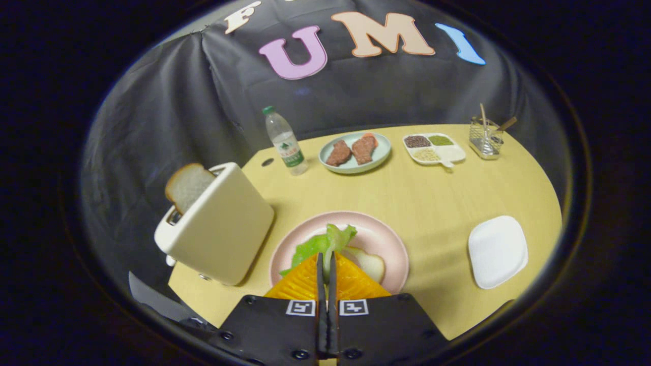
> The yellow table at (432, 199) closer than 68 cm to the lens?
yes
> Relative to the camera, is the cream toaster at (226, 223) farther off than the spot at (367, 154)?
no
> What's the camera's distance to the spot at (313, 160)?
53.1 cm
